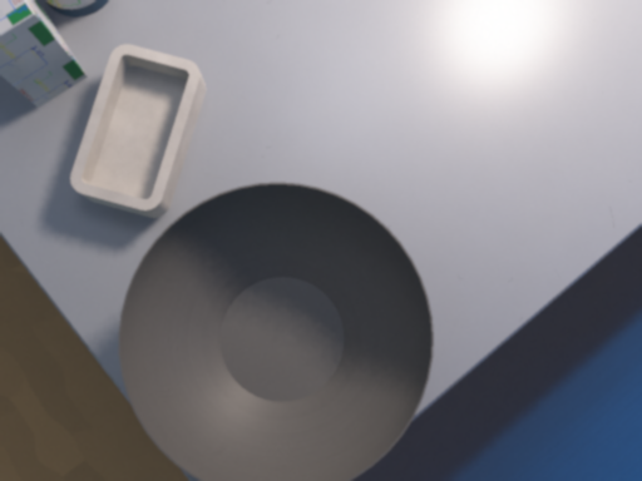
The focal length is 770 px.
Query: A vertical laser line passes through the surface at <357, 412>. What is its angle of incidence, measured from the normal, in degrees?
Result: 45°
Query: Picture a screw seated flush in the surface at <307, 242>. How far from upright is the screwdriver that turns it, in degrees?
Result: 43°
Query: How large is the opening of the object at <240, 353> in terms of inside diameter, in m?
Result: 0.20 m
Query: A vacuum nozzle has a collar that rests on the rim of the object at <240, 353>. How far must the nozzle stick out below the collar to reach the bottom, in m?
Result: 0.07 m
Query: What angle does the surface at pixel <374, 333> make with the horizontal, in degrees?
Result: 41°
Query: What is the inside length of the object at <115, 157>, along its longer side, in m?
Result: 0.10 m
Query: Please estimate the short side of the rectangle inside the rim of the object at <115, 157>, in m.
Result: 0.05 m
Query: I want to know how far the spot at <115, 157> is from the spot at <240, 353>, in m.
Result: 0.18 m
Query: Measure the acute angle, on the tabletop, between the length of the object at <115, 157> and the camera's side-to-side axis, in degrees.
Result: 75°
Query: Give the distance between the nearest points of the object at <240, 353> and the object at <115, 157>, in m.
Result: 0.04 m
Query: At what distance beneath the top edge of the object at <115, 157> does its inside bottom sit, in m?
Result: 0.02 m
